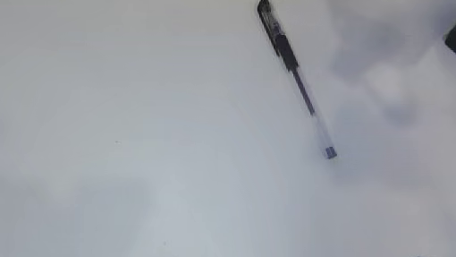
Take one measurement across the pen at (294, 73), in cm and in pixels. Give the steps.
True span ≈ 14.9 cm
Endpoints: (260, 1), (335, 157)
Span in pixels = sqrt((335 - 260)^2 + (157 - 1)^2) = 173 px
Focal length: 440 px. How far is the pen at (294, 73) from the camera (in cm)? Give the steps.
Depth = focal length * true span / span in pixels = 440 * 14.9 / 173 = 37.9 cm
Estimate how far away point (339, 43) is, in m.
0.382
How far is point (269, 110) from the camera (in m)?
0.369
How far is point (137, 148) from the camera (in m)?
0.358
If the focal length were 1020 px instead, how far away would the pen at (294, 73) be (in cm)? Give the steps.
Depth = focal length * true span / span in pixels = 1020 * 14.9 / 173 = 87.8 cm
